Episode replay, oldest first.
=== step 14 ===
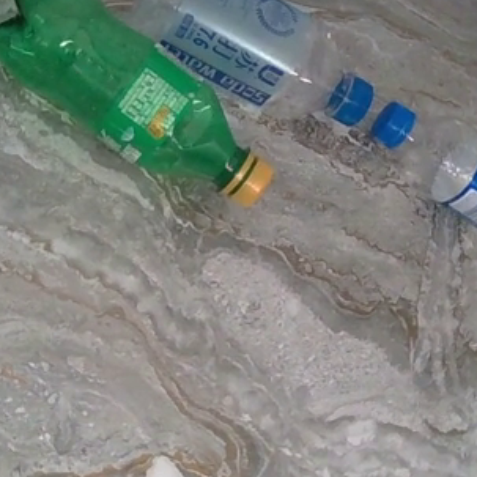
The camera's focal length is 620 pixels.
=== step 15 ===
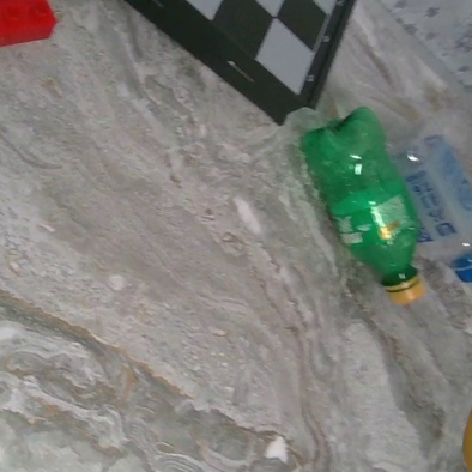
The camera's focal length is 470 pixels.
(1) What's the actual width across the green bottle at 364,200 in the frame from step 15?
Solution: 61 millimetres
